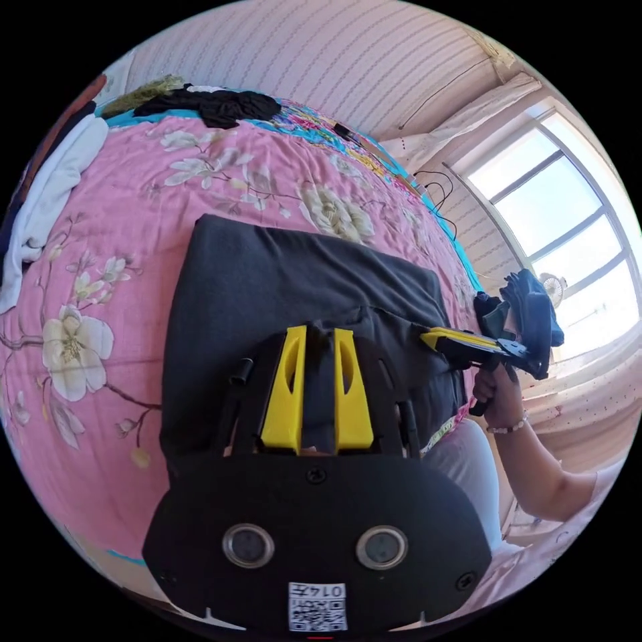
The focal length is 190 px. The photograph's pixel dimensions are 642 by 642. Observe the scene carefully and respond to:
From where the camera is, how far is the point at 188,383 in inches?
4.54

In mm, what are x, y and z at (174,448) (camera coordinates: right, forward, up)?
(-112, 95, -90)

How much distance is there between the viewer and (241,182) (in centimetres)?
23.7

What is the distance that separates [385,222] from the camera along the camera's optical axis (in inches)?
16.18

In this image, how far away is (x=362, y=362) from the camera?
94mm

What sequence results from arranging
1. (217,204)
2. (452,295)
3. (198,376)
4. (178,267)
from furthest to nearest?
(452,295)
(217,204)
(178,267)
(198,376)

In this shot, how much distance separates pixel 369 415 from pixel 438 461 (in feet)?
1.59

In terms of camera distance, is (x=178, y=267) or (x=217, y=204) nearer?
(x=178, y=267)

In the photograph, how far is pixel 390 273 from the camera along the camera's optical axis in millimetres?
288

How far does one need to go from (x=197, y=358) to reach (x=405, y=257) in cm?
42.8

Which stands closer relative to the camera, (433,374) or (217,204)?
(217,204)

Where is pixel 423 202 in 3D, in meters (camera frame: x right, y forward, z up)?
(0.563, 0.838, 0.706)

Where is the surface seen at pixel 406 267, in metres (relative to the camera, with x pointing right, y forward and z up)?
(0.152, 0.319, 0.111)

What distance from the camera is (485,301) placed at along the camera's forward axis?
0.57 metres

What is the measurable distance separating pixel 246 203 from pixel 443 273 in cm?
54.8

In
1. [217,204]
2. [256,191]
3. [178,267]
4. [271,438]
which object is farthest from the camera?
[256,191]

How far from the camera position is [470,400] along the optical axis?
14.89 inches

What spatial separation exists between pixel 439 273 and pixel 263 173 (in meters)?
0.51

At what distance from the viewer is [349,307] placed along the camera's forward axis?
0.760ft

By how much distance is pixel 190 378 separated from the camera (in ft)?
0.38

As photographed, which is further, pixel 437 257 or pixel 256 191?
pixel 437 257

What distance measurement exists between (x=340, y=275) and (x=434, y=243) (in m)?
0.58

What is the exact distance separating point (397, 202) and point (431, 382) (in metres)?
0.59
